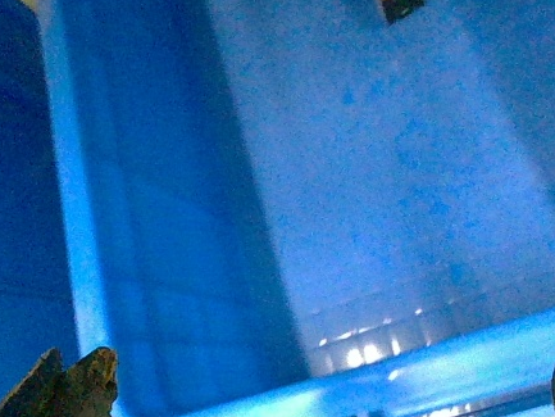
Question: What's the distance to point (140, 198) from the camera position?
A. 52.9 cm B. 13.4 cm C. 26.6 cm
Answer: C. 26.6 cm

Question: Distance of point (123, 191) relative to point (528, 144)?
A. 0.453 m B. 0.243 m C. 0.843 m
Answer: B. 0.243 m

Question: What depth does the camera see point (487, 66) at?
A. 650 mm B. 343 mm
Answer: B. 343 mm

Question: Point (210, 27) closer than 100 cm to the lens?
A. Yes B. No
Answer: A. Yes

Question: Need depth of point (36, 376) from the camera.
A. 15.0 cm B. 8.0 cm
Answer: B. 8.0 cm

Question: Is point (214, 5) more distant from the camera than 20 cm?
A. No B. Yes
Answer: B. Yes

